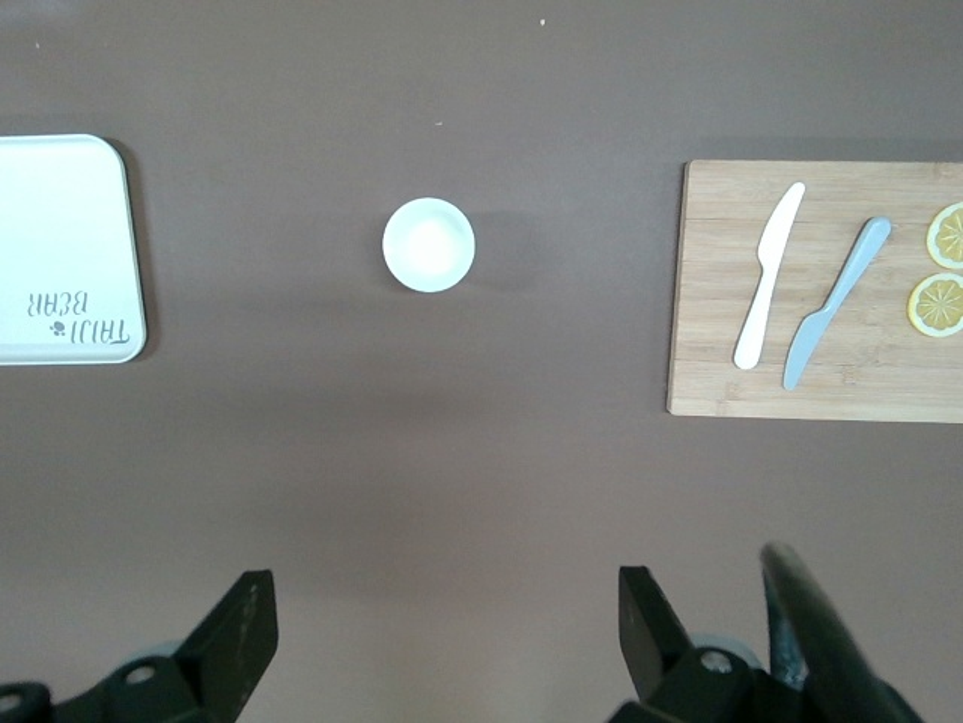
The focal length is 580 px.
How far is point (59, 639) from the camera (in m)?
0.66
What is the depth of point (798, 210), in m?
0.53
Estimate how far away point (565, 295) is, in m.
0.56
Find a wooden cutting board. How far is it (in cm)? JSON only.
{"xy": [874, 368], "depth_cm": 54.9}
